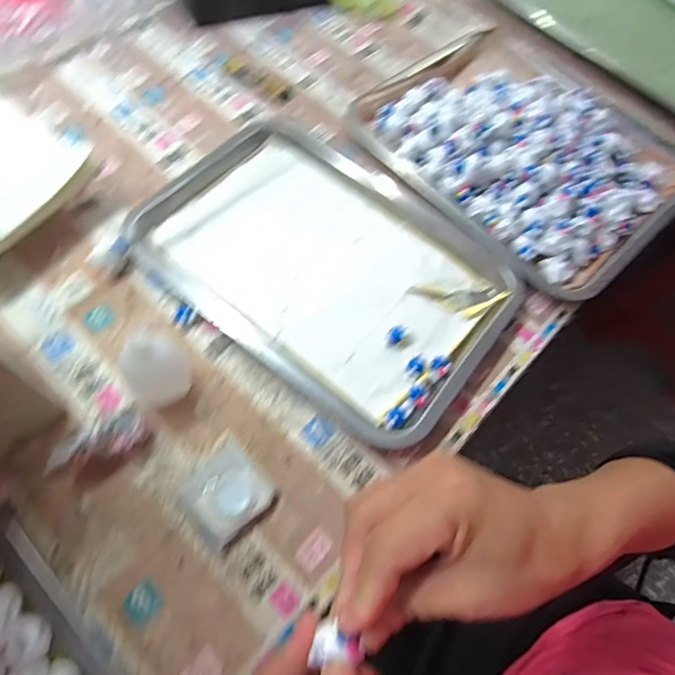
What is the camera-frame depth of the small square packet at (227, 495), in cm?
32.5
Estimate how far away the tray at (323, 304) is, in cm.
42.7
